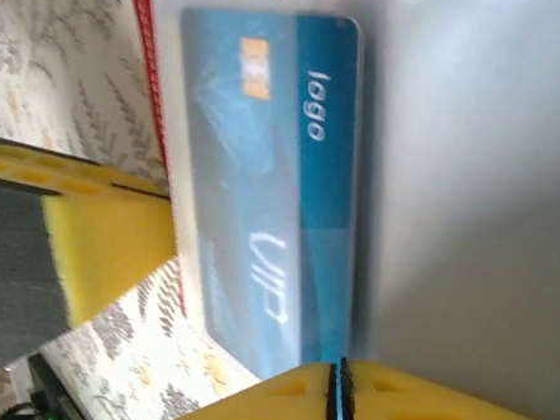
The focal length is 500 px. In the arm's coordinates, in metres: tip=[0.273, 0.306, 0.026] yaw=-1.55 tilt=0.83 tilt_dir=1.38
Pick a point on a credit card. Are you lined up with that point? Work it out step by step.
Credit card: pixel (261, 171)
Spot straight below the gripper: (378, 359)
Offset right in the image ≈ -0.022 m
Offset up in the image ≈ 0.037 m
Image right, in the arm's axes = (cos(yaw), sin(yaw)) = (cos(-1.55), sin(-1.55)) = (0.021, -1.000)
Image up, in the arm's axes = (-sin(yaw), cos(yaw)) = (1.000, 0.021)
Move = offset right × image right + offset up × image up = -0.022 × (0.021, -1.000) + 0.037 × (1.000, 0.021) = (0.037, 0.023) m
Goal = tip + move = (0.273, 0.306) + (0.037, 0.023) = (0.310, 0.329) m
Length of the move = √(0.037² + 0.023²) = 0.044 m
Lined up (within 0.02 m)? 0.044 ≥ 0.02, so no
